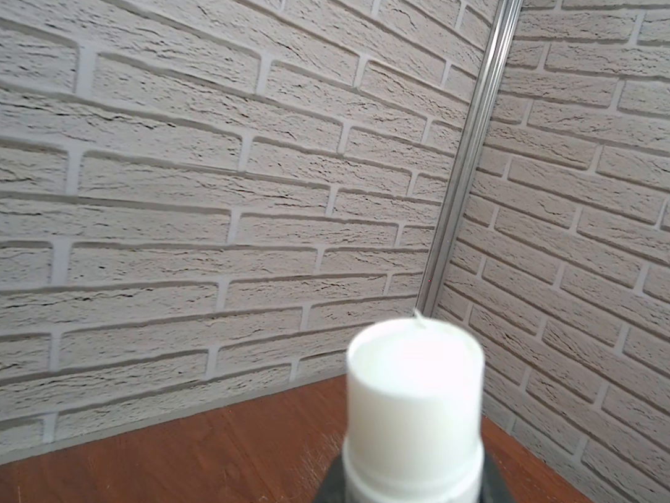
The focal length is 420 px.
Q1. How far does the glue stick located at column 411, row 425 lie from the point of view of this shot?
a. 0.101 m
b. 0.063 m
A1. b. 0.063 m

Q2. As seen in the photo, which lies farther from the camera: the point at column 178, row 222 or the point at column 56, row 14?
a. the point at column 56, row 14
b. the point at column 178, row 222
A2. b. the point at column 178, row 222

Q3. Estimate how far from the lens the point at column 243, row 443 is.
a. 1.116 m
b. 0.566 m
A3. b. 0.566 m

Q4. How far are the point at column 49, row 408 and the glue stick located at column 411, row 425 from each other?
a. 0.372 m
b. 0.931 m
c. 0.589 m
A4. c. 0.589 m

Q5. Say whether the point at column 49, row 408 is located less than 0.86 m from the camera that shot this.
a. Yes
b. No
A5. a. Yes

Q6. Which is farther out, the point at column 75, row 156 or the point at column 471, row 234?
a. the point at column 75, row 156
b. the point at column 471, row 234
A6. b. the point at column 471, row 234

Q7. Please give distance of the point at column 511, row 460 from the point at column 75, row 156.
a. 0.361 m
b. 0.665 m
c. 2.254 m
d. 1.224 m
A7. b. 0.665 m

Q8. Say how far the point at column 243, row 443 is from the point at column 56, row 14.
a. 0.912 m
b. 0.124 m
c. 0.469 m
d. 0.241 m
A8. c. 0.469 m

